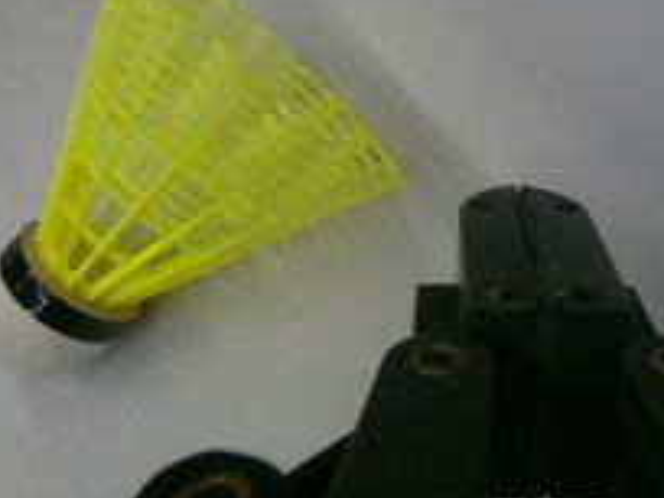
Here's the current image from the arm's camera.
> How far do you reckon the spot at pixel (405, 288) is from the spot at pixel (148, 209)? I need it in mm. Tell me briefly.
Around 52 mm.
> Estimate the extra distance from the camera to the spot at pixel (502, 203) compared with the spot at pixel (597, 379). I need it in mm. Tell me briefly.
Around 32 mm deeper.
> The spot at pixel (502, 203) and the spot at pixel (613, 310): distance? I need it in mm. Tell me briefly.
37 mm or so.
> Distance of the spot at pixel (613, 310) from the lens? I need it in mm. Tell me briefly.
Depth: 74 mm.
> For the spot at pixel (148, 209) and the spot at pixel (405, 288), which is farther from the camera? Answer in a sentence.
The spot at pixel (405, 288) is the more distant one.
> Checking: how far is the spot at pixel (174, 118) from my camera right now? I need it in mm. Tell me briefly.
About 111 mm from the camera.
